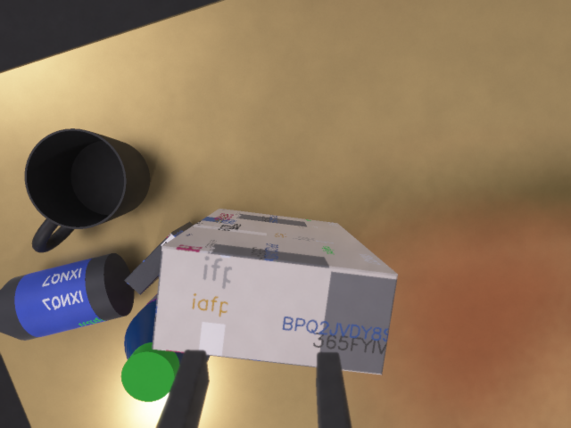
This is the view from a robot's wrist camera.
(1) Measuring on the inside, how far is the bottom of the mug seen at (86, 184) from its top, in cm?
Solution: around 5.8 centimetres
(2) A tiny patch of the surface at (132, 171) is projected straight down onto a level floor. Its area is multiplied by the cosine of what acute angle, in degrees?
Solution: around 88°
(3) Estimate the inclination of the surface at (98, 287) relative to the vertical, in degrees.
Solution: around 77°
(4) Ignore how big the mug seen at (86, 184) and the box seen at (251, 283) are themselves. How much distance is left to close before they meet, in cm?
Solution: around 6.1 centimetres
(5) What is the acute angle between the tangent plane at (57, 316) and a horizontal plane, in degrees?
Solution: around 20°
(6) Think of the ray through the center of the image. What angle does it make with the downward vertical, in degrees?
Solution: around 6°
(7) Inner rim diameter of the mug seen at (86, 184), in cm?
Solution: around 6.9 centimetres
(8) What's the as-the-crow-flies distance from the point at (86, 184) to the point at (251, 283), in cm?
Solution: around 23.7 centimetres
